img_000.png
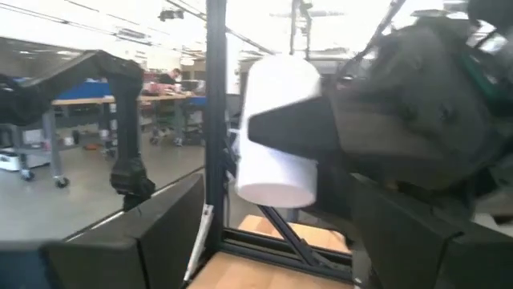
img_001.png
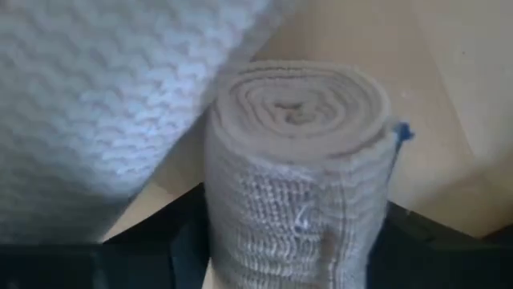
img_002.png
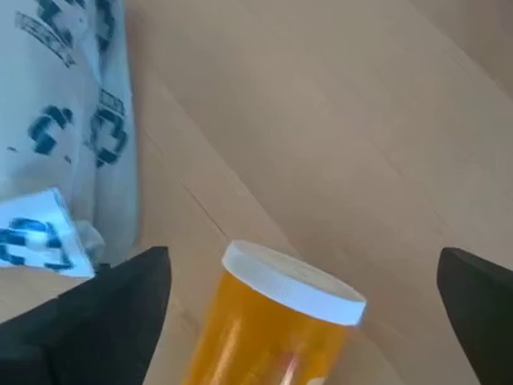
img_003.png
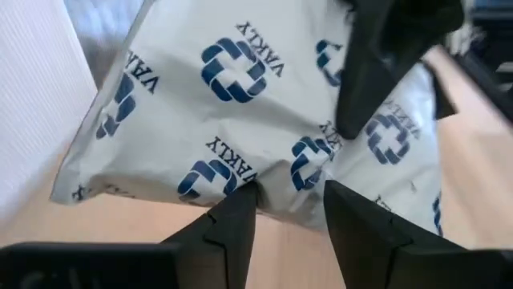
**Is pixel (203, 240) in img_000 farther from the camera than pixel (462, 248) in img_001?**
yes

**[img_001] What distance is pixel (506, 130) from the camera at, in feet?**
0.3

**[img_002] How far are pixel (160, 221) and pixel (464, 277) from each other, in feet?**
0.4

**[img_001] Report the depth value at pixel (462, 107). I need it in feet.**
0.3

